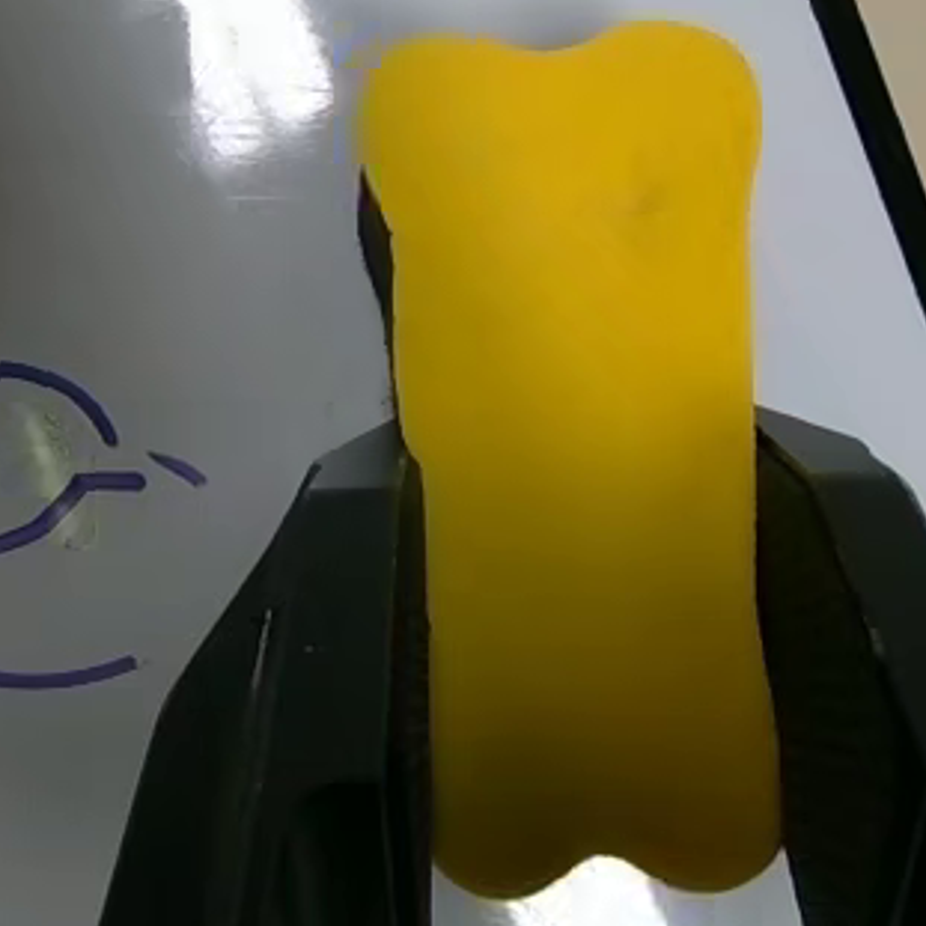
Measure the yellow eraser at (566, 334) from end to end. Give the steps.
Physical span ≈ 6.2 cm
Endpoints: (559, 48), (581, 860)
Apparent span = √((581 - 559)² + (860 - 48)²) = 812 px
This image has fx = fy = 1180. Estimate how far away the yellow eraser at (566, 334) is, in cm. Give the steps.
Distance = focal length × physical span / apparent span = 1180 × 6.2 / 812 = 9.0 cm
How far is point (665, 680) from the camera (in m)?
0.085
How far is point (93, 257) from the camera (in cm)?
11.6
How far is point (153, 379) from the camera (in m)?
0.117
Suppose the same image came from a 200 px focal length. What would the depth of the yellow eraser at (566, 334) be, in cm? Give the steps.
Distance = focal length × physical span / apparent span = 200 × 6.2 / 812 = 1.5 cm
